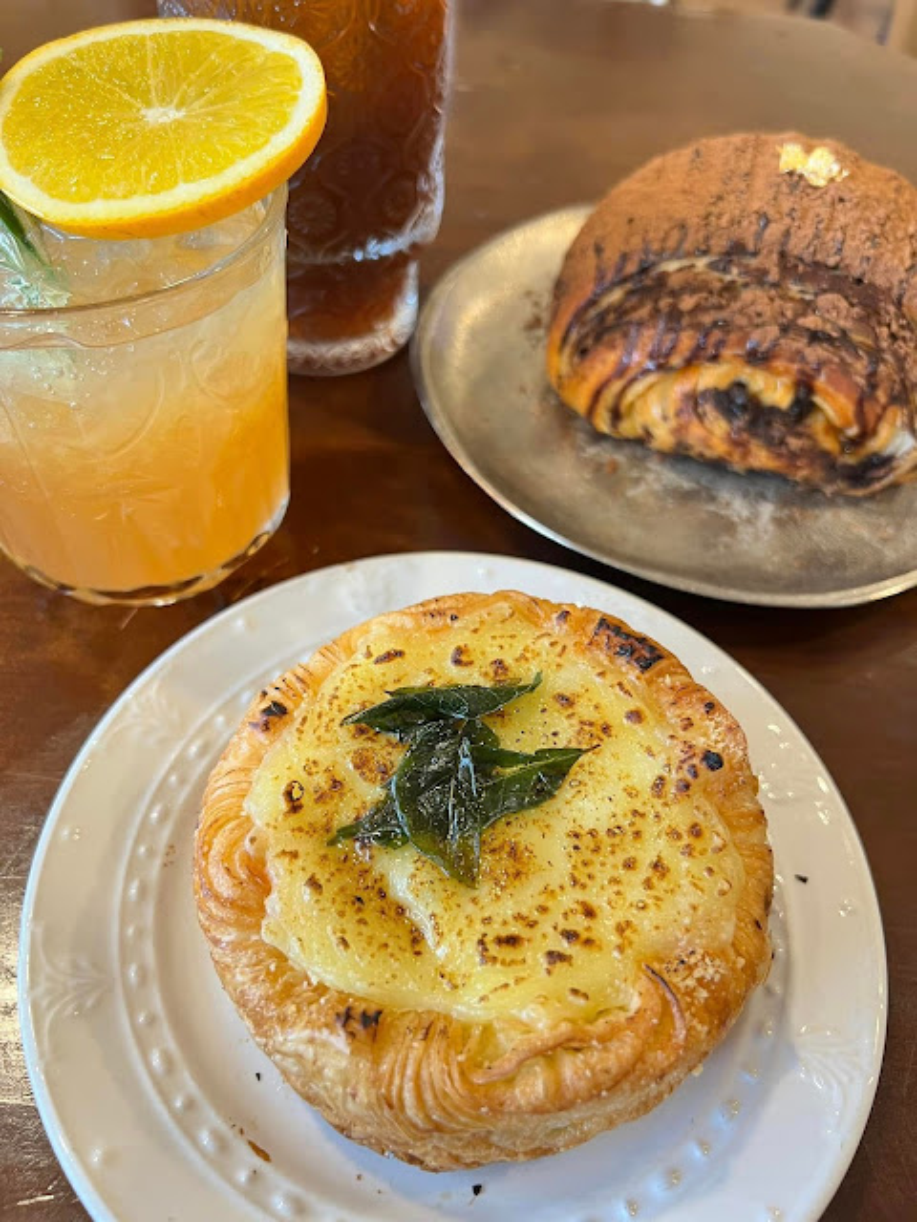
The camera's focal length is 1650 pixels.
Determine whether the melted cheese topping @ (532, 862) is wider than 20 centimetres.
No.
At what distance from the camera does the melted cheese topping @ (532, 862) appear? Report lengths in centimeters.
30.3
